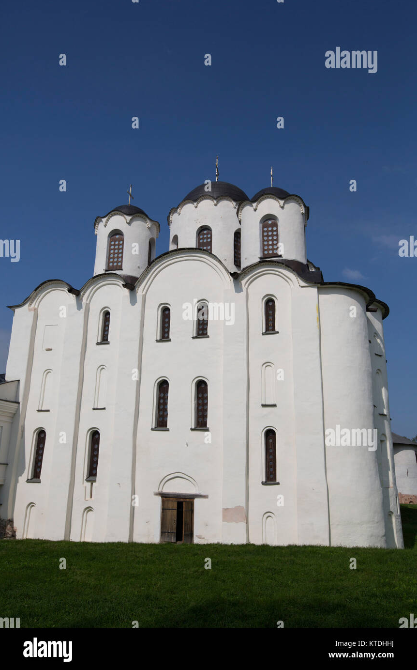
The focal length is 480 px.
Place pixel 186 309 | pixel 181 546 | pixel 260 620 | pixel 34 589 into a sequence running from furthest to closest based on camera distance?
1. pixel 186 309
2. pixel 181 546
3. pixel 34 589
4. pixel 260 620

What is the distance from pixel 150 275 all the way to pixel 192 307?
236 centimetres

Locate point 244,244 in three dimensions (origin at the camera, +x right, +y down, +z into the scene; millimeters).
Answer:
(1477, -3765, 20044)

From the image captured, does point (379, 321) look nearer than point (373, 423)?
No

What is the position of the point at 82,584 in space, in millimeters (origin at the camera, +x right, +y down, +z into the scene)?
(-2881, 5724, 11075)

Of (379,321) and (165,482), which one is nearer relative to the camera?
(165,482)

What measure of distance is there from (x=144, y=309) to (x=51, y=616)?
39.2 ft

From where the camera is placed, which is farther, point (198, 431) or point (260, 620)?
point (198, 431)

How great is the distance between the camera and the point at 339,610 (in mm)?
8989

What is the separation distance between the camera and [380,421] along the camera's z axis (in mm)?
18128

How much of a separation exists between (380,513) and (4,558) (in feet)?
37.5

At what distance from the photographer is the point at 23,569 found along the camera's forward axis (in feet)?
40.6

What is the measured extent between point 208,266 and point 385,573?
11.7 meters

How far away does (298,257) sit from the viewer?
19.5m

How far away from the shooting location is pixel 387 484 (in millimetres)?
17067

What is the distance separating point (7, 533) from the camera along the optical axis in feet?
58.7

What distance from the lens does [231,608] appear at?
30.2 ft

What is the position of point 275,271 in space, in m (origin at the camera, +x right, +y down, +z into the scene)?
(2.47, -2.33, 17.69)

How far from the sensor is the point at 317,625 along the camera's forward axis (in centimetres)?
828

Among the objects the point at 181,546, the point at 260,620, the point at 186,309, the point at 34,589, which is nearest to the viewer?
the point at 260,620

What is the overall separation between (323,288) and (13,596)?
1311cm

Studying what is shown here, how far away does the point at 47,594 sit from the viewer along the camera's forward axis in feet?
33.8

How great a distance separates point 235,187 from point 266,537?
1567cm
